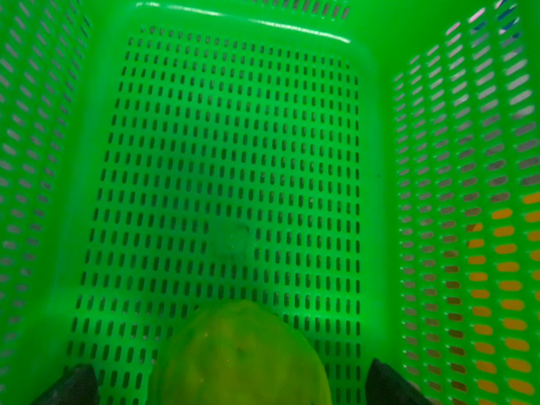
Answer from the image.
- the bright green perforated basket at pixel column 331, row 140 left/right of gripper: Right
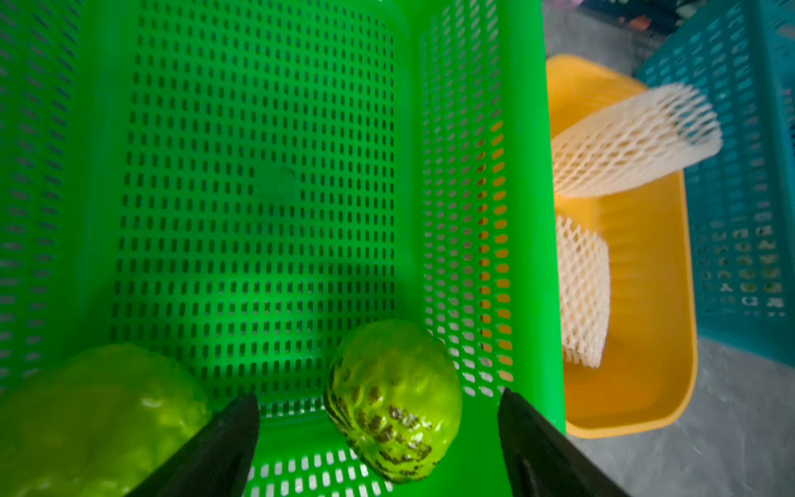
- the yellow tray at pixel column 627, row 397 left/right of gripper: Right
